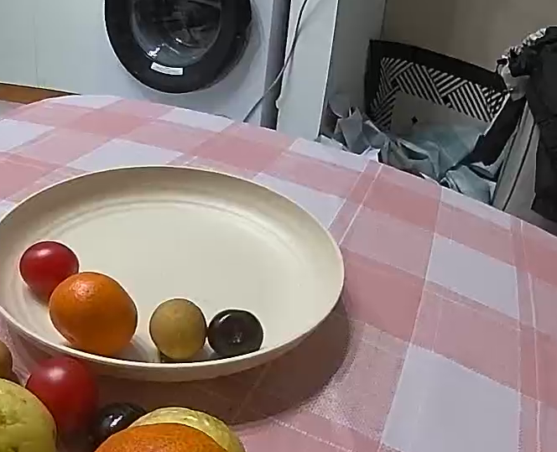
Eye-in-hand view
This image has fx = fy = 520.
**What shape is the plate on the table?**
Round

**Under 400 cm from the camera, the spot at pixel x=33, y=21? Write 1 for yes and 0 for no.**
1

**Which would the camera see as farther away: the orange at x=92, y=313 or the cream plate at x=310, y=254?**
In terms of distance to the camera, between the orange at x=92, y=313 and the cream plate at x=310, y=254 the larger belongs to the cream plate.

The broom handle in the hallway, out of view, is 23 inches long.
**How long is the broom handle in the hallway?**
23 inches

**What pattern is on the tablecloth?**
Checked, pink and white

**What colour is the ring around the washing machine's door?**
Black

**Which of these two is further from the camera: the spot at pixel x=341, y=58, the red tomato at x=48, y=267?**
Between the spot at pixel x=341, y=58 and the red tomato at x=48, y=267, the object deeper in the scene is the spot at pixel x=341, y=58.

